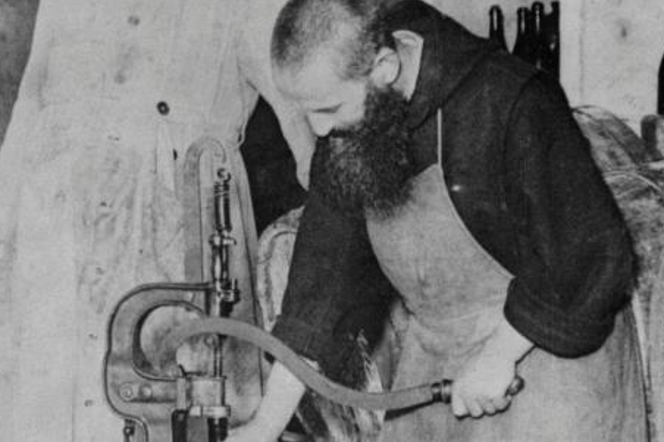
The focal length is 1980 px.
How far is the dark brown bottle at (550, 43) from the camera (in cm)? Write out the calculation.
Edge pixels: (551, 0), (551, 75)
Real span ≈ 27.2 cm
Span in pixels = 75 − 0 = 75 px
Depth = focal length × real span / span in pixels = 1980 × 27.2 / 75 = 718.1 cm
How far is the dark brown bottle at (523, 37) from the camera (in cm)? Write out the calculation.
Edge pixels: (527, 6), (523, 59)
Real span ≈ 19.6 cm
Span in pixels = √((527 − 523)² + (59 − 6)²) = 53 px
Depth = focal length × real span / span in pixels = 1980 × 19.6 / 53 = 732.2 cm
